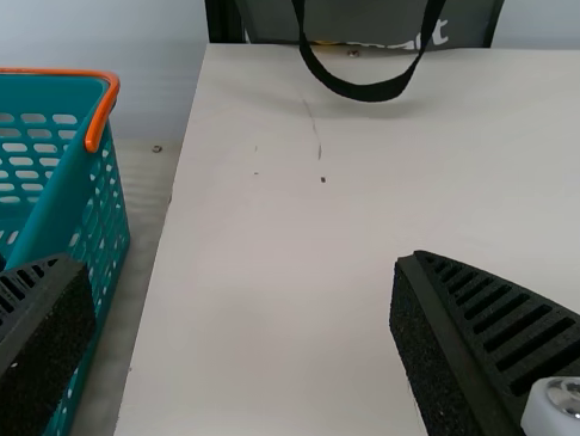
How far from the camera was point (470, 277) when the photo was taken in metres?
0.10

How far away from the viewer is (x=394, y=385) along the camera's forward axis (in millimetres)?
289

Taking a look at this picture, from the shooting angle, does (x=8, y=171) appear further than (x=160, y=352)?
Yes

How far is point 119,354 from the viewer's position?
445mm

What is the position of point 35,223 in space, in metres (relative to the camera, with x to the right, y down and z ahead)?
(-0.158, 0.004, 0.281)

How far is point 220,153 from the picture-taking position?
1.392ft

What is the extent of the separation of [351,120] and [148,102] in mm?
480

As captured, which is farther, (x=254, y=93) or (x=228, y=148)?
(x=254, y=93)

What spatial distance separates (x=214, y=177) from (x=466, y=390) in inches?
13.60

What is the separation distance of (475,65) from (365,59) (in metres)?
0.12

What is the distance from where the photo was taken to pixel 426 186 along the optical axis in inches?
15.88

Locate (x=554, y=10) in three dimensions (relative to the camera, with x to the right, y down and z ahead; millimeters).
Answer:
(400, -314, 716)

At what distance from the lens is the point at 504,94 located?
0.49 metres

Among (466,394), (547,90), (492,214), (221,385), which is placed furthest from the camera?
(547,90)

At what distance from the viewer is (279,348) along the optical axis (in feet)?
0.99

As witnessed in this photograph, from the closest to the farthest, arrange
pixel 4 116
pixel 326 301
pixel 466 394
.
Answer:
pixel 466 394 → pixel 326 301 → pixel 4 116

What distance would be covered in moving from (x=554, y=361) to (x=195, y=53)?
753 mm

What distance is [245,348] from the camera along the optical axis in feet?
0.99

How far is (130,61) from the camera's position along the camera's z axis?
75.6 cm

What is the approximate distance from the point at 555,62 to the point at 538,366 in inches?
22.13

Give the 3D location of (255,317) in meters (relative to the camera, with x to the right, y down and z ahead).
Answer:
(-0.023, 0.068, 0.317)

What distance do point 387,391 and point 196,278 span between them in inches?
5.93

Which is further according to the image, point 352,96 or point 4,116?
point 4,116
